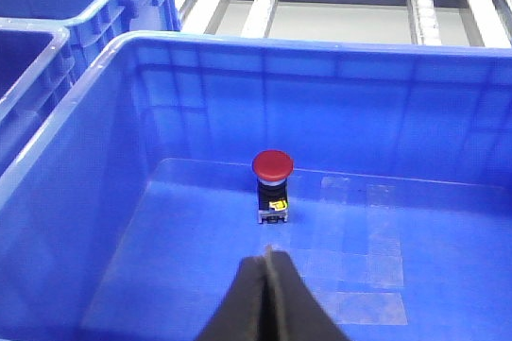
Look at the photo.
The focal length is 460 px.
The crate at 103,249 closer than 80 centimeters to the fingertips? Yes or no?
yes
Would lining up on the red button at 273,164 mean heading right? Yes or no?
yes
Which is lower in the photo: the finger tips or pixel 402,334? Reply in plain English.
Pixel 402,334 is lower in the photo.
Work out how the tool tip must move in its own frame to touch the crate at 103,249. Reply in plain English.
Shift 14.8 centimeters left, 15.7 centimeters down and 27.9 centimeters forward.
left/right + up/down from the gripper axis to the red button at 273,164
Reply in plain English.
It's 1.0 centimeters right and 8.4 centimeters down.
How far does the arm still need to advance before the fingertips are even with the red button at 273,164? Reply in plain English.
31.1 centimeters from the fingertips.
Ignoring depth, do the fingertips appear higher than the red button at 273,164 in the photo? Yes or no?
No.
